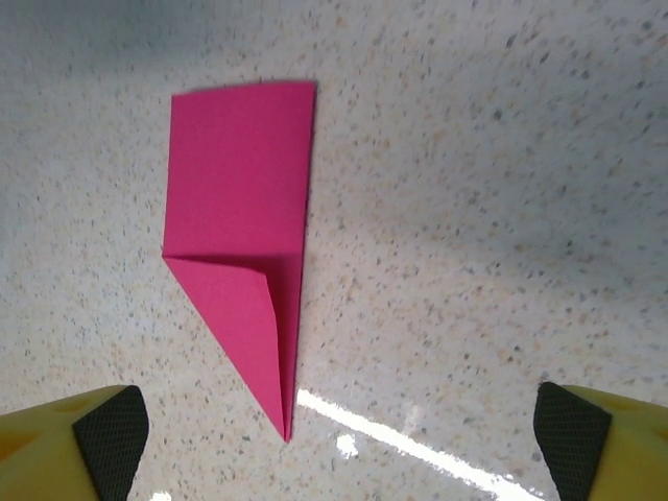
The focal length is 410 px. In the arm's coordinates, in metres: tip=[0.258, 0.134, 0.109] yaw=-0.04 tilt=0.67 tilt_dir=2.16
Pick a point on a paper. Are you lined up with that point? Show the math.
Paper: pixel (240, 141)
Going straight down, the gripper lands at: (436, 344)
Offset right in the image ~ -0.107 m
Offset up in the image ~ 0.110 m
Image right, in the arm's axes = (cos(yaw), sin(yaw)) = (cos(-0.04), sin(-0.04)) = (0.999, -0.040)
Image up, in the arm's axes = (-sin(yaw), cos(yaw)) = (0.040, 0.999)
Move = offset right * image right + offset up * image up = -0.107 * (0.999, -0.040) + 0.110 * (0.040, 0.999) = (-0.102, 0.114) m
New position = tip + move = (0.258, 0.134) + (-0.102, 0.114) = (0.156, 0.248) m
Length of the move = sqrt((-0.102)**2 + 0.114**2) = 0.153 m
Lined up (within 0.02 m)? 0.153 >= 0.02, so no
